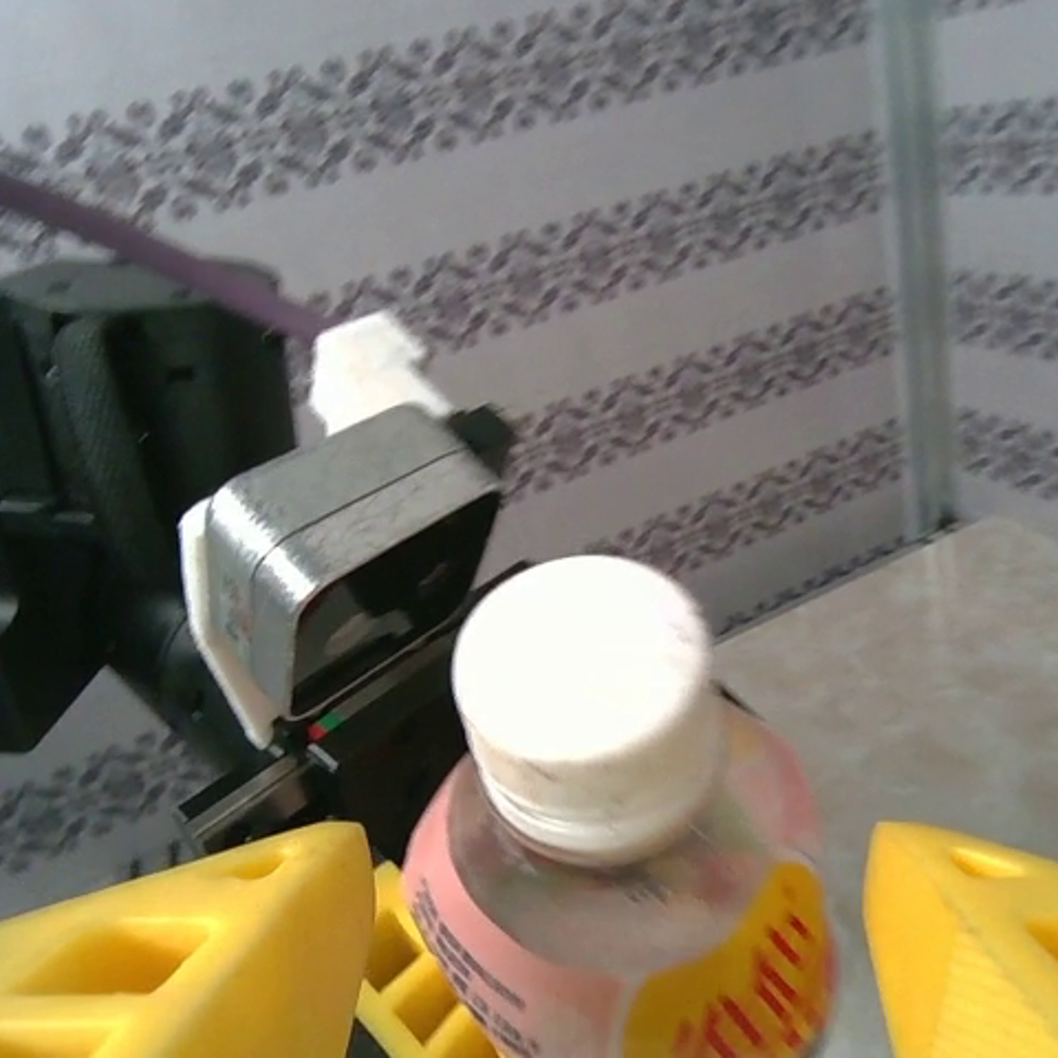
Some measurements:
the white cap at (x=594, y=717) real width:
26 mm
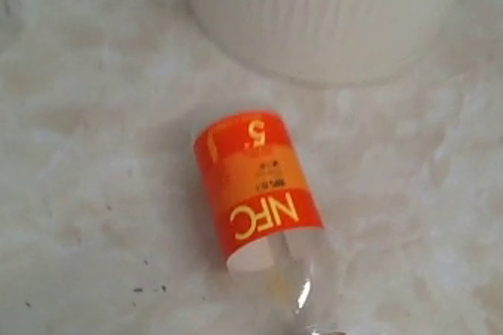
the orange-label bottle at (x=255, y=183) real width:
54 mm
